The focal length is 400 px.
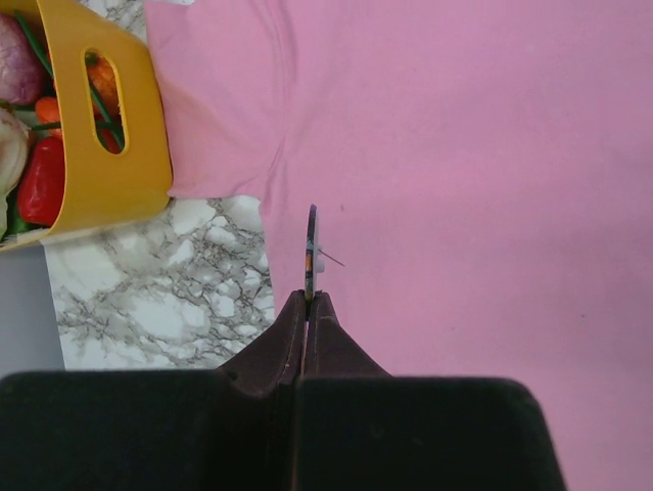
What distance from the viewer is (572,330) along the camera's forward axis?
0.252m

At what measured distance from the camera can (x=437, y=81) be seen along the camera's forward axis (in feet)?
0.909

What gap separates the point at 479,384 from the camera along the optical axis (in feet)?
0.109

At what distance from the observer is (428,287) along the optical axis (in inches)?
11.52

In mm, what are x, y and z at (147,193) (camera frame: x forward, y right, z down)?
(364, -163, -47)

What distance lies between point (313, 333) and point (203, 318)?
32.6 centimetres

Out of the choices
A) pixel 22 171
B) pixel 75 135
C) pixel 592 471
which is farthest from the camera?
pixel 22 171

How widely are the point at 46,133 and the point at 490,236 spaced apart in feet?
1.376

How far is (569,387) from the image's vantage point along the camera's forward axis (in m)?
0.256

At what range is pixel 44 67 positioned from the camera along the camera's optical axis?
1.173ft

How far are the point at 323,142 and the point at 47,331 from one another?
474mm

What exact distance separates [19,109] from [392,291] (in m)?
0.386

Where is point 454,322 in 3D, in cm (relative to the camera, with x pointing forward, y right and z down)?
(28.6, 9.2, 5.6)

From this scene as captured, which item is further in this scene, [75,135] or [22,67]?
[22,67]

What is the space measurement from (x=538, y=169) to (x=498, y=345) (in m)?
0.120

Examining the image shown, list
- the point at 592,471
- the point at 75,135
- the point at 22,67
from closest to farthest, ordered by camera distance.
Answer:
the point at 592,471 → the point at 75,135 → the point at 22,67

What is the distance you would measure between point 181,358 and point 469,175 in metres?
0.336

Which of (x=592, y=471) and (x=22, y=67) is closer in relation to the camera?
(x=592, y=471)

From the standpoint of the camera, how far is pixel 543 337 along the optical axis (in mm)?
260

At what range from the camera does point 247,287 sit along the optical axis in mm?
370

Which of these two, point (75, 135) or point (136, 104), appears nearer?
point (75, 135)

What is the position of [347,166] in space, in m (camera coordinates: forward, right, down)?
(0.313, 0.017, -0.062)

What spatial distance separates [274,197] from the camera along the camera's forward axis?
34.7 centimetres
